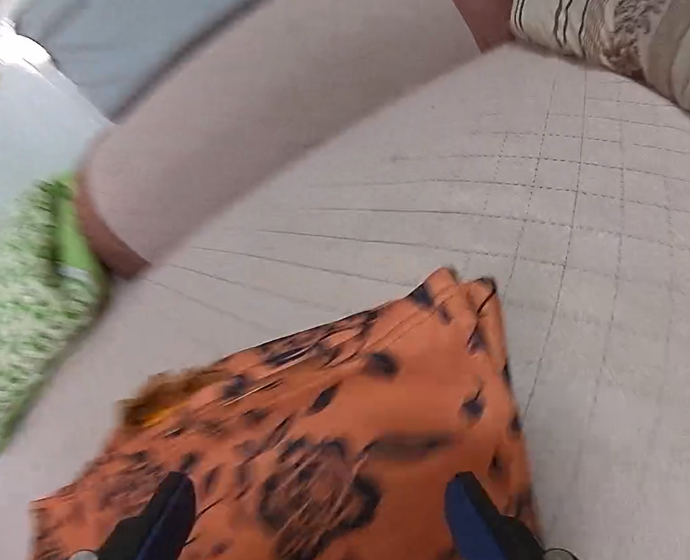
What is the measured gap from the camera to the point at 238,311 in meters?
0.370

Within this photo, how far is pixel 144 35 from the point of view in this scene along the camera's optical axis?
58.2 centimetres

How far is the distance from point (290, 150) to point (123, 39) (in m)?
0.401

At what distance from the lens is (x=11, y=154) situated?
0.765 metres

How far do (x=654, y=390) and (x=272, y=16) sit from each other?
64.4 centimetres

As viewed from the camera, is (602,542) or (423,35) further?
(423,35)

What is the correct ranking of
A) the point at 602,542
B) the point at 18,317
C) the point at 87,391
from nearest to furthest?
the point at 602,542 < the point at 87,391 < the point at 18,317

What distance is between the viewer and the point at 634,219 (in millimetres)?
220

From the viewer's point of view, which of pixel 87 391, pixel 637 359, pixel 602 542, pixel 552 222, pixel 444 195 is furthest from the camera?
pixel 87 391

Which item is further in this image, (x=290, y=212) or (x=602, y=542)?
(x=290, y=212)

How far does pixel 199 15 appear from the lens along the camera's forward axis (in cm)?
57.3

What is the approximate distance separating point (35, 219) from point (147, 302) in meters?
0.378

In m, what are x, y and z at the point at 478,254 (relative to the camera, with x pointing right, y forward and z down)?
(0.089, 0.269, -0.019)

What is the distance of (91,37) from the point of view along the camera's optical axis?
57.1cm

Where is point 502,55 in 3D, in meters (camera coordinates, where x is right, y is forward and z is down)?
(0.217, 0.484, -0.319)

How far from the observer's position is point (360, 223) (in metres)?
0.366

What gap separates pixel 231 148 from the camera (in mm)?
593

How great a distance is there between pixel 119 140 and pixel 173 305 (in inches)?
14.94

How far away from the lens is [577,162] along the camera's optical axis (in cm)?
28.0

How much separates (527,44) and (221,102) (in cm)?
44.2

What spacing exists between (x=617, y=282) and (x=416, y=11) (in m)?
0.499

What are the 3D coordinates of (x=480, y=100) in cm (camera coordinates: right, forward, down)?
(15.2, 41.9, -20.7)

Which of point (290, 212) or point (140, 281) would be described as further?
point (140, 281)
